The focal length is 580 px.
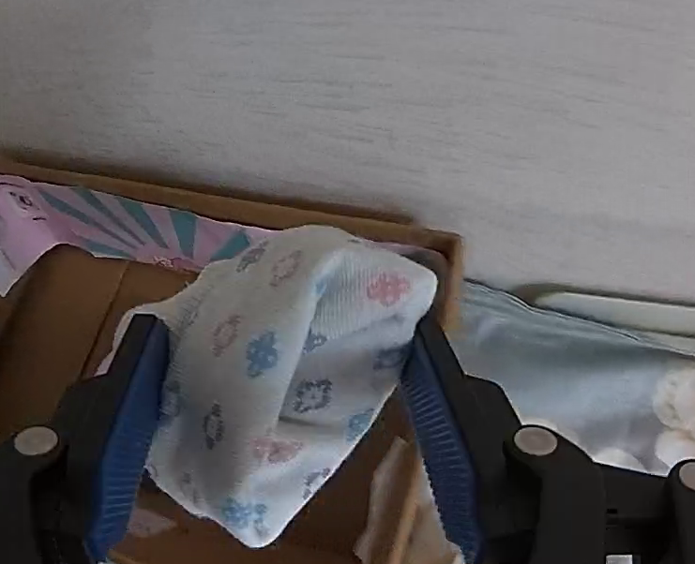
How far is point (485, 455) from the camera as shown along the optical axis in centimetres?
8.4

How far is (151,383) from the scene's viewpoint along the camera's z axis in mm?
106

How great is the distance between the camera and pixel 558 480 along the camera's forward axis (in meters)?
0.07

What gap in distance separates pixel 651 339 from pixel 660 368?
0.02m

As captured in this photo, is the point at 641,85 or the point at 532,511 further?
the point at 641,85

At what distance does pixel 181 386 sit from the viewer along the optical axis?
0.12m

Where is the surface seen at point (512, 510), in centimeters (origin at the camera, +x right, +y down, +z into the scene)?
(2.4, 3.3, 7.6)

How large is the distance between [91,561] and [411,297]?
0.08m

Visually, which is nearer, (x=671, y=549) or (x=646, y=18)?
(x=671, y=549)

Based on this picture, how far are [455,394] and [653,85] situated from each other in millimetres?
126

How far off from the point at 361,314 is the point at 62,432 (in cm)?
6.1

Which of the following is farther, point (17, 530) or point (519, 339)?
point (519, 339)

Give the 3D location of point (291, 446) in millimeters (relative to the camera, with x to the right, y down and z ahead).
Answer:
(-10, 33, 113)

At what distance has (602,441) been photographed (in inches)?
10.62

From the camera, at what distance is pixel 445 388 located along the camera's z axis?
3.91 inches

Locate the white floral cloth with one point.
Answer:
(289, 371)

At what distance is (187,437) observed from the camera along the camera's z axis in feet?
0.37

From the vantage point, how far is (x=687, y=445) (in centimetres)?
25.4
